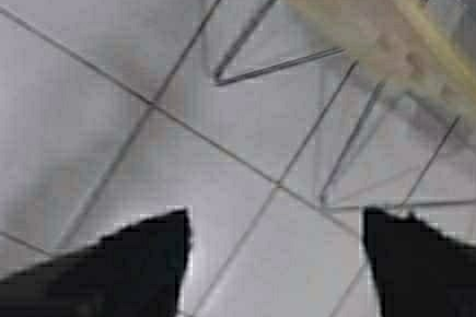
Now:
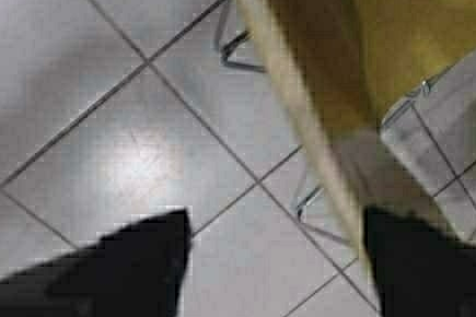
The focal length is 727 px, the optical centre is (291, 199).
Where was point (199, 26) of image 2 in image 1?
[188, 60]
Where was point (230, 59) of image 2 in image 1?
[222, 78]
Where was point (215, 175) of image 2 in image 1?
[238, 188]
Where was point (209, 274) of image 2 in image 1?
[261, 280]
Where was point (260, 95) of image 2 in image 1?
[256, 106]
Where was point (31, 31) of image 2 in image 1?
[47, 106]
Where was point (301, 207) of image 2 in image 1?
[324, 193]
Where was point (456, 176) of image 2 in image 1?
[447, 129]
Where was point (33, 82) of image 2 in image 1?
[61, 151]
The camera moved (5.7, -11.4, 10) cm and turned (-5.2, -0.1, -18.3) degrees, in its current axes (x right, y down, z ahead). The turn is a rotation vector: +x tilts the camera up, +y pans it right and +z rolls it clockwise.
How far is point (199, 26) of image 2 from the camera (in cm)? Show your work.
In image 1: (188, 60)
Lens distortion: small
Corrected for the turn = (188, 60) rotated by (5.2, 0.1, 18.3) degrees = (247, -35)
Disparity in y = -35 − 26 = -61 px
Pixels from centre = -35 − 199 = -234 px
Depth = (focal length × move down − pixels from centre × move ahead) ÷ disparity = (727 × (-11.4) − (-234) × 10) ÷ (-61) = (-8287.8 − (-2340)) ÷ (-61) = -5947.8 ÷ (-61) = 97.5 cm
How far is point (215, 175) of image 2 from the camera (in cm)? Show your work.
In image 1: (238, 188)
Lens distortion: small
Corrected for the turn = (238, 188) rotated by (5.2, 0.1, 18.3) degrees = (256, 107)
Disparity in y = 107 − 175 = -68 px
Pixels from centre = 107 − 199 = -92 px
Depth = (focal length × move down − pixels from centre × move ahead) ÷ disparity = (727 × (-11.4) − (-92) × 10) ÷ (-68) = (-8287.8 − (-920)) ÷ (-68) = -7367.8 ÷ (-68) = 108.4 cm
